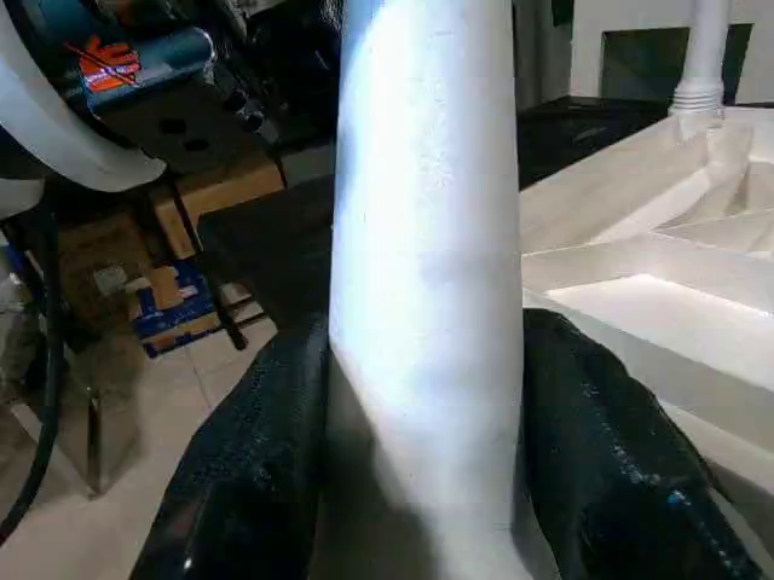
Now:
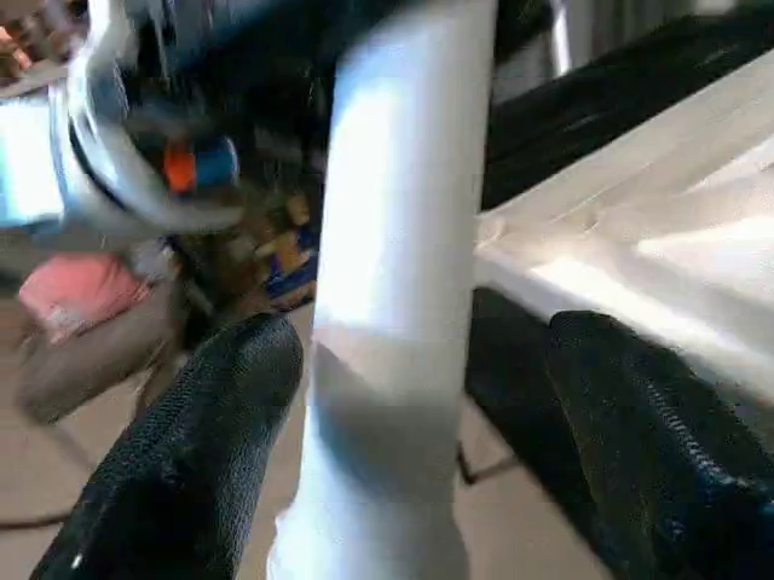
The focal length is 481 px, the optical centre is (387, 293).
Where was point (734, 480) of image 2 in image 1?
on the gripper
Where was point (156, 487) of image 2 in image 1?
on the gripper
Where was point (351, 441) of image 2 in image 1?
moved
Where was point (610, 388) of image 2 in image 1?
on the gripper
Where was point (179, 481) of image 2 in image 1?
on the gripper
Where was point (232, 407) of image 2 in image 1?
on the gripper
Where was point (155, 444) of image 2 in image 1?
on the gripper
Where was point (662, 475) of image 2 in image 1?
on the gripper
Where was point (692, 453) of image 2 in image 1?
on the gripper
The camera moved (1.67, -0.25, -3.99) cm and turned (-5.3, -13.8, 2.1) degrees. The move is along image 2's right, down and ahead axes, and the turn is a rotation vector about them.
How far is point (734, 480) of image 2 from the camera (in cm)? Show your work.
Match in image 1: it moves with the camera, so can't triangulate
Estimated depth ≈ 5.5 cm
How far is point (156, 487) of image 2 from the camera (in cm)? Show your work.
Match in image 1: it moves with the camera, so can't triangulate
Estimated depth ≈ 5.7 cm
